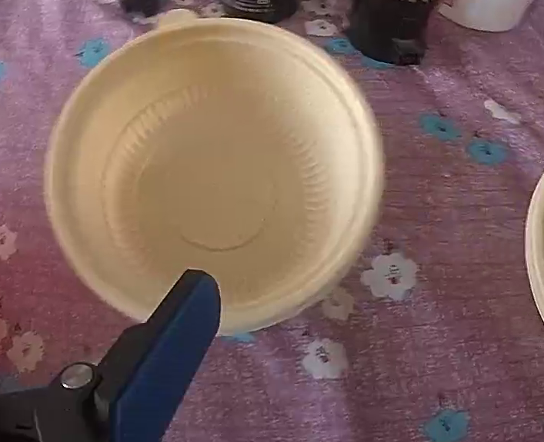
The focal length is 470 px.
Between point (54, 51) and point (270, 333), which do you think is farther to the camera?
point (54, 51)

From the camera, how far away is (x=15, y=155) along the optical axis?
25.4 centimetres

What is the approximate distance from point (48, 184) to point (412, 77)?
22.6 centimetres

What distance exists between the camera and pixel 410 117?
264mm

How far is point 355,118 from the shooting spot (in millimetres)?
205

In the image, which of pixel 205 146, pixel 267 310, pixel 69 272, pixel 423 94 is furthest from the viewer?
pixel 423 94

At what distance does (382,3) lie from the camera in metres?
0.26

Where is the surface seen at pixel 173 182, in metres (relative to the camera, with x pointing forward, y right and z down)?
(0.242, -0.052, -0.018)

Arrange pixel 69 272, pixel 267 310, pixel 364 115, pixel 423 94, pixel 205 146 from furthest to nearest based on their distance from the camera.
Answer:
pixel 423 94
pixel 205 146
pixel 69 272
pixel 364 115
pixel 267 310

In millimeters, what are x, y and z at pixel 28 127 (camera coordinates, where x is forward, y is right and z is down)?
(264, -155, -48)

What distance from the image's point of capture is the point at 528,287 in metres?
0.22

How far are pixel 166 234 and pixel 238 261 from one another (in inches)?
1.51

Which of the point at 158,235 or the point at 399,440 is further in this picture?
the point at 158,235

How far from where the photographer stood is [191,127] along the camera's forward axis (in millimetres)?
248

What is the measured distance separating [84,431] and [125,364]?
0.062ft

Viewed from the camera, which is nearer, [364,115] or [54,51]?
[364,115]

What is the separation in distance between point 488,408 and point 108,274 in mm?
174

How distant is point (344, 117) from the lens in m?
0.21

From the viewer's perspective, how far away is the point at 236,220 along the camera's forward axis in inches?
9.24

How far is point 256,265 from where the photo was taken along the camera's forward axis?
0.22 m

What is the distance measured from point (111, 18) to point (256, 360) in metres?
0.25

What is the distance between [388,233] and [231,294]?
8.3cm

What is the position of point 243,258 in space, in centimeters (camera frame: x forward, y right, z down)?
(22.7, -1.4, 1.8)
